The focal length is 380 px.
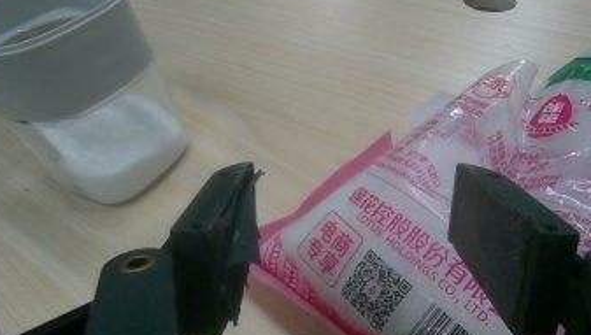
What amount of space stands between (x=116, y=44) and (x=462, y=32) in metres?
0.286

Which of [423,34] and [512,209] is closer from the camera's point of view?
[512,209]

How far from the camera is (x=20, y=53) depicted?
0.526 feet

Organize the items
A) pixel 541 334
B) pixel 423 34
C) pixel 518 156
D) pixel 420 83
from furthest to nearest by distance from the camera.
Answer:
pixel 423 34 → pixel 420 83 → pixel 518 156 → pixel 541 334

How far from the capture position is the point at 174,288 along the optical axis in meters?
0.060

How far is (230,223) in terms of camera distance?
0.078m

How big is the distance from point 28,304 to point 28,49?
125mm

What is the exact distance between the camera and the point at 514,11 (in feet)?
1.148

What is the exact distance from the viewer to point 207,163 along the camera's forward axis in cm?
25.2

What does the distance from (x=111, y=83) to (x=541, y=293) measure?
0.627ft

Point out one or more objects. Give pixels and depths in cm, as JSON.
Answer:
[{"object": "bag", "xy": [504, 127], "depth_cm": 16.9}, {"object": "container", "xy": [79, 85], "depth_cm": 17.8}]

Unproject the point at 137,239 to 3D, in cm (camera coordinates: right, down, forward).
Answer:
(-8.7, 4.0, 21.7)

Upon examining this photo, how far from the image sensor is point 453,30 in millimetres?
336

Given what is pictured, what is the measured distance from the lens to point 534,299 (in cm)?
6.7

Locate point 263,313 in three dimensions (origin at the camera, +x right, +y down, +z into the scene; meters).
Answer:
(-0.014, 0.068, 0.180)

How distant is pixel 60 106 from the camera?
0.589 feet

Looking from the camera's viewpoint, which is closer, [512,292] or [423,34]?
[512,292]

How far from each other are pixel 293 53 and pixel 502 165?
0.714 ft
